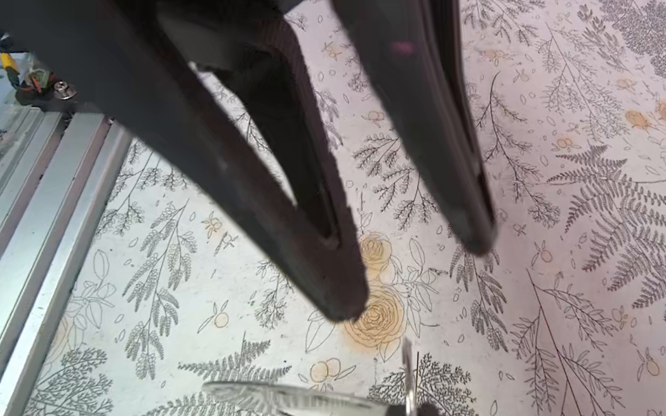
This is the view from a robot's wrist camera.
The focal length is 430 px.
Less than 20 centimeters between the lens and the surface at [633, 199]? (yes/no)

No

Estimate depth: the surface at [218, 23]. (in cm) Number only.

9.4

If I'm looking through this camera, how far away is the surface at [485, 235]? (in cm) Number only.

7.5

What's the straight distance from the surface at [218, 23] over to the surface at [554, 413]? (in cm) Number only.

25.0

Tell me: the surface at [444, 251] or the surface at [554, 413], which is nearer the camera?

surface at [554, 413]

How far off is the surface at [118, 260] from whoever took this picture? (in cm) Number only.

30.2

